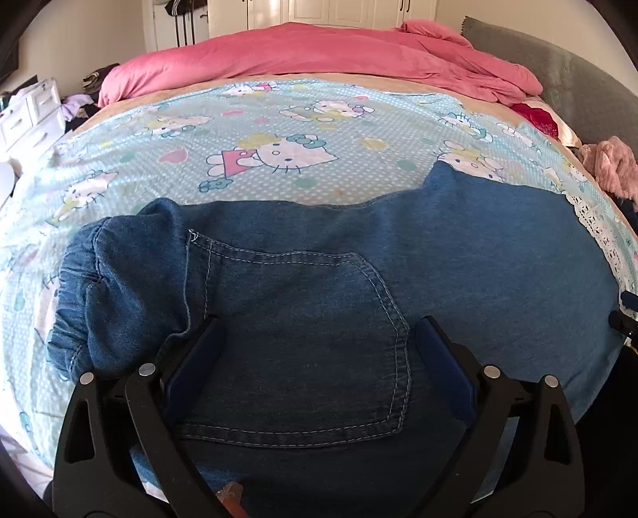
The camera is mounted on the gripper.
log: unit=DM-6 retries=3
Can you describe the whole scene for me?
A blue denim garment with a stitched pocket lies on a bed, with two dark gripper jaws in front of it. The bed has a light blue cartoon cat sheet, with a pink cover at the far side and a grey headboard on the right. White cabinets and a small white set of drawers are in the background.

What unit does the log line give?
DM-6

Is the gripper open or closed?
It looks open

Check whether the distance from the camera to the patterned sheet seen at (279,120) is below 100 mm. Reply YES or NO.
NO

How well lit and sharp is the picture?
The picture is evenly lit and mostly sharp, with clear detail in the fabric and stitching.

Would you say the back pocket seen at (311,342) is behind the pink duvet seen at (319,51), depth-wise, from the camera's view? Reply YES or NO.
NO

